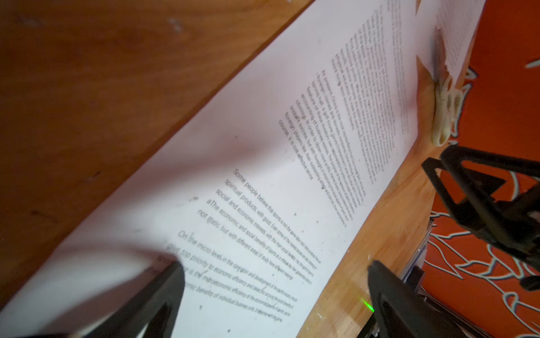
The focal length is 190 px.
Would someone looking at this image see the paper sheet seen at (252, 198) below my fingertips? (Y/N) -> N.
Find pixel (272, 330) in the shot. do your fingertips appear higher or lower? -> Higher.
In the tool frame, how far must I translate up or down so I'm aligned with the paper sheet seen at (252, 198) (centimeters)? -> 2.2 up
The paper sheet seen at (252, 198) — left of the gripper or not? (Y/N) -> Y.
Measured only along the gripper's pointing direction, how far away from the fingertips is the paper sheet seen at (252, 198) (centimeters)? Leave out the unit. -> 2.8
